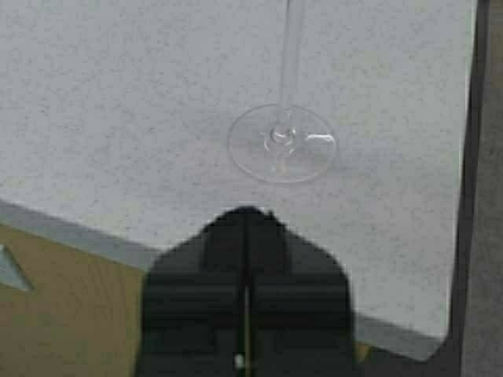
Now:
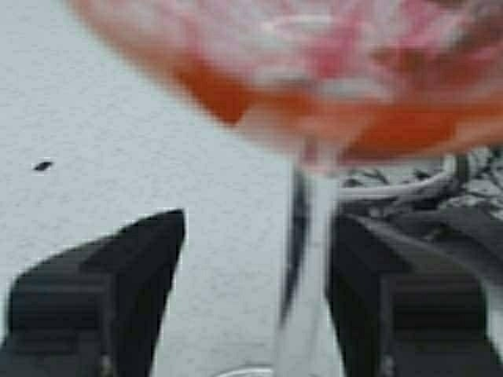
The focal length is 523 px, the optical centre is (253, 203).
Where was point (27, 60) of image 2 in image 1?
out of view
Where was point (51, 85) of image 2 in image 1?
out of view
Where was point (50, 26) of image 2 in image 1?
out of view
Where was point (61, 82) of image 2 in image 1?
out of view
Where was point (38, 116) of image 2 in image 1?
out of view
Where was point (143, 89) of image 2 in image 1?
out of view
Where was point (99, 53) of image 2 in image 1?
out of view
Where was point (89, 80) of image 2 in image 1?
out of view
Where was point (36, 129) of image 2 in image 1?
out of view
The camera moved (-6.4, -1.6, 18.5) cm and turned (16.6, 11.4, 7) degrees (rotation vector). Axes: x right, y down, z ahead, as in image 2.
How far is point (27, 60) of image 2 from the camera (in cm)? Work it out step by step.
Match in image 1: out of view, so can't triangulate
Depth by eye ≈ 37.2 cm
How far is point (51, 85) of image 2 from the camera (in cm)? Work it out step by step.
Match in image 1: out of view, so can't triangulate
Depth by eye ≈ 34.0 cm
